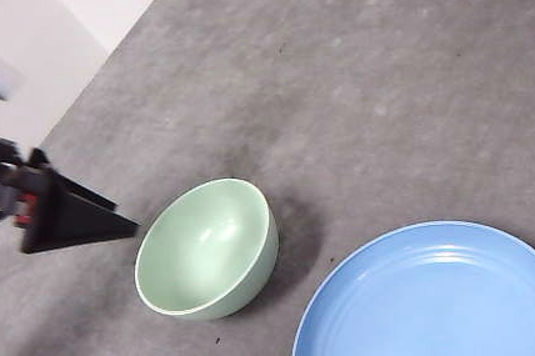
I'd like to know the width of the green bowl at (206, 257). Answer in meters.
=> That'd be about 0.14 m.
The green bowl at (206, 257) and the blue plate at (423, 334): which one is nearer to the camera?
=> Going with the blue plate.
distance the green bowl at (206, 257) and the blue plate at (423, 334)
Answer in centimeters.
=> About 23 cm.
